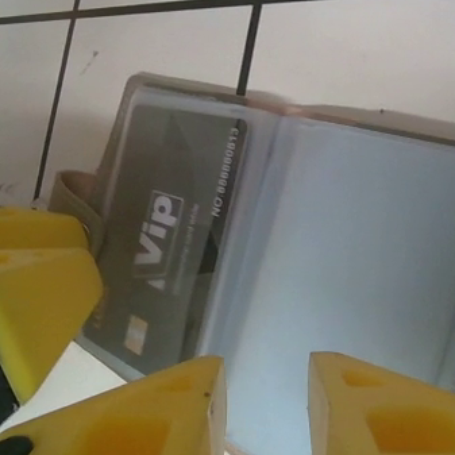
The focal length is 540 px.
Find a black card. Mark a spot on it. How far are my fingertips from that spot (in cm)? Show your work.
Where the fingertips would meet: at (267, 382), depth ≈ 9.3 cm
Black card: at (180, 159), depth ≈ 17.4 cm
Forward = object depth − fingertip depth = 17.4 − 9.3 = 8.1 cm
Right of the fingertips ≈ -2.7 cm
Down from the fingertips ≈ -4.3 cm
Straight-line distance = √(forward² + right² + down²) = √(8.1² + (-2.7)² + (-4.3)²) = 9.6 cm
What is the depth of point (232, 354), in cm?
15.3
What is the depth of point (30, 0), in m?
0.255
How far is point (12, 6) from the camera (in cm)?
26.4
